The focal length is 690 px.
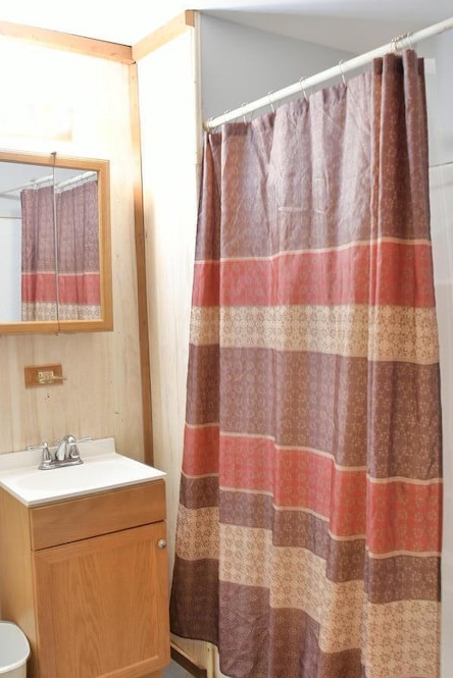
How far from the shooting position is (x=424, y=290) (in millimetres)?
1643

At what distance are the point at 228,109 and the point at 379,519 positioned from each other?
5.25 ft

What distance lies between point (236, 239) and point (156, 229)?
26.6 inches

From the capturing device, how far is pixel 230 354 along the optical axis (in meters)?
2.26

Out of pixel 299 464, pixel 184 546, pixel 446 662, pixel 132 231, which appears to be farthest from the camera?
pixel 132 231

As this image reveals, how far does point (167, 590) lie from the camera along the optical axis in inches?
102

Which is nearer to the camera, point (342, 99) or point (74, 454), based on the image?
point (342, 99)

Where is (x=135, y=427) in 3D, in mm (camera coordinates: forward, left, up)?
(2954, 389, -380)

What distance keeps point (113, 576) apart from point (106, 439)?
2.07ft

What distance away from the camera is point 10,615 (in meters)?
2.52

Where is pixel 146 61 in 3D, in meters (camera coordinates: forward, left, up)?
(2.80, 0.31, 1.09)

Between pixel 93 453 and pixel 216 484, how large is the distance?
0.65 metres

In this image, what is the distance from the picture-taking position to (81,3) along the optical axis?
2.44 metres

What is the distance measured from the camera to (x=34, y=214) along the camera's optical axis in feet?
8.44

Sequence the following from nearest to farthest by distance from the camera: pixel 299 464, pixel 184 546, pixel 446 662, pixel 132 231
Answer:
pixel 446 662 < pixel 299 464 < pixel 184 546 < pixel 132 231

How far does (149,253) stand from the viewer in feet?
9.47

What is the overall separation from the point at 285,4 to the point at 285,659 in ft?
7.07

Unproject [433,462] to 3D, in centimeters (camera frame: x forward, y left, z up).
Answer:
(165, -50, -30)

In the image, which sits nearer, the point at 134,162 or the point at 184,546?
the point at 184,546

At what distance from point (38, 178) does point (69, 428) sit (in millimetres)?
968

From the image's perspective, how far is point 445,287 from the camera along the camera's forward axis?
169cm

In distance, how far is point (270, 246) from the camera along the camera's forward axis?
2155 millimetres

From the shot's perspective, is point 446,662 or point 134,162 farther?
point 134,162
